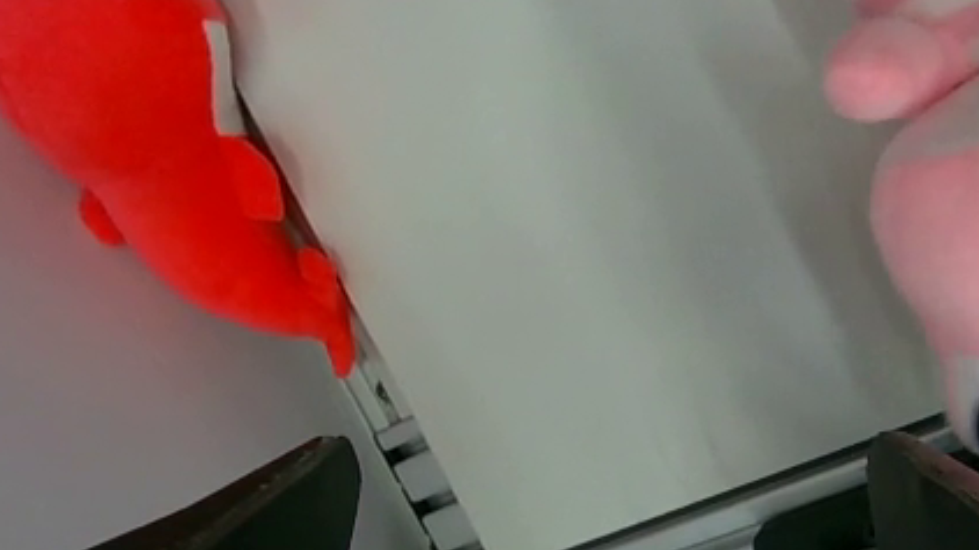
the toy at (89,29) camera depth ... 34 centimeters.
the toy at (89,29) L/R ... Left.
